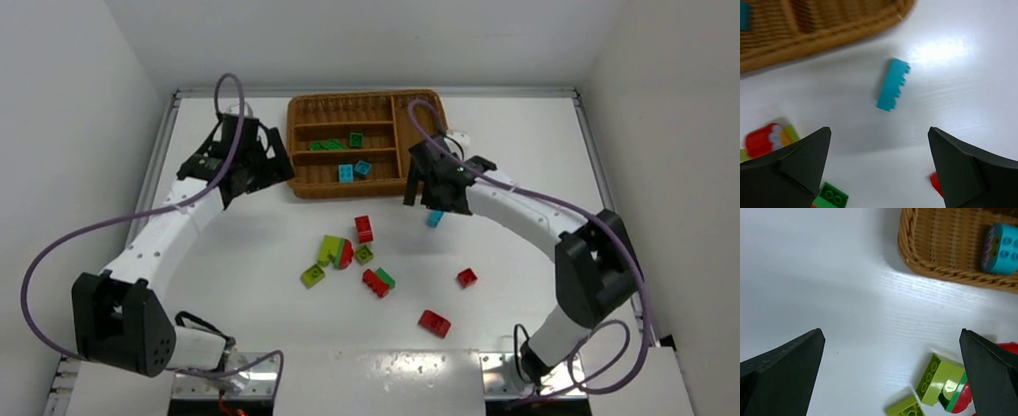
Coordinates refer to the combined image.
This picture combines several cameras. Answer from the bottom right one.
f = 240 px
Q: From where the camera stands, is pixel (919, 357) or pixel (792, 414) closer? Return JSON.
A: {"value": "pixel (792, 414)"}
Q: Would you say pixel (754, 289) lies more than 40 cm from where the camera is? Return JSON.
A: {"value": false}
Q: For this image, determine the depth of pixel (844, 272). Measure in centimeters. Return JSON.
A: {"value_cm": 30.4}
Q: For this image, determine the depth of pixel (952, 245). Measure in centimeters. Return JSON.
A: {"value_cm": 30.5}
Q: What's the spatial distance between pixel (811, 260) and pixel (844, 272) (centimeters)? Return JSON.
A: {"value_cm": 4.1}
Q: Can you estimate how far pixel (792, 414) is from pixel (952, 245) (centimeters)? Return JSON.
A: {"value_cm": 27.1}
